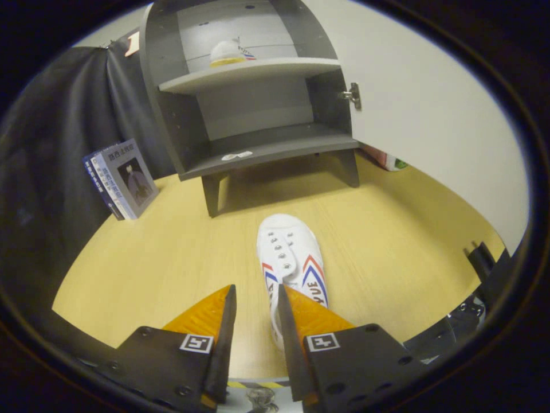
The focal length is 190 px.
In this photo, of point [380, 94] and point [114, 152], the one closer to the camera is point [380, 94].
The camera is separated from point [235, 211] by 39.7 cm.
The image puts point [173, 340] at a depth of 5.4 cm.
